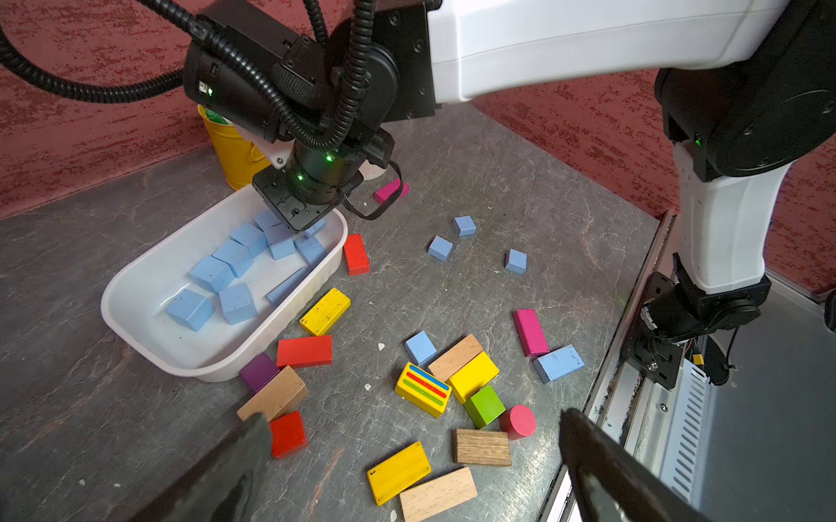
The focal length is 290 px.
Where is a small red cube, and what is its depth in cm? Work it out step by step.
Location: (355, 251)
Opposite edges: (351, 234), (360, 273)
Size in pixels = sqrt((360 - 351)**2 + (273 - 234)**2) = 40 px
True size ~ 6.2 cm
Depth = focal length * true size / size in pixels = 290 * 6.2 / 40 = 45.0 cm
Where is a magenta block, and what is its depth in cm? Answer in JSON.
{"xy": [532, 338], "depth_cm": 39.6}
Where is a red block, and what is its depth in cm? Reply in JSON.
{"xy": [288, 428], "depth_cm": 28.4}
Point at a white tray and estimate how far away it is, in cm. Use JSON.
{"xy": [172, 339], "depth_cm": 33.6}
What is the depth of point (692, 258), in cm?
30.3
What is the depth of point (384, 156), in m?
0.230
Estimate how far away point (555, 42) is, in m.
0.168
